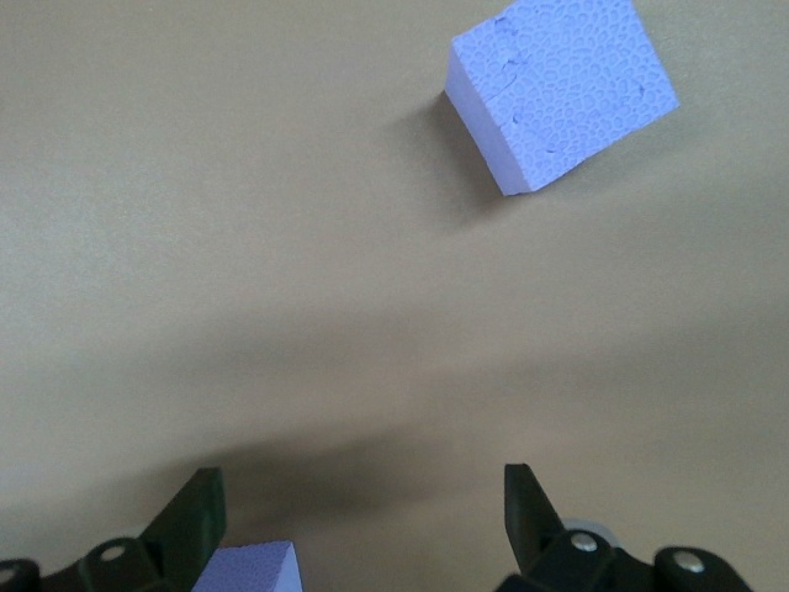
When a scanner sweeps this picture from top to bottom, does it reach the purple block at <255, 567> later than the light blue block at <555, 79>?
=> yes
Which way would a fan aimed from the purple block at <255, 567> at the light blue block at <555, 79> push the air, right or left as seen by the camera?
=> right
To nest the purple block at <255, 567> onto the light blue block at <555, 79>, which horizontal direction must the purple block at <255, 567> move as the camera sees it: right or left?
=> right
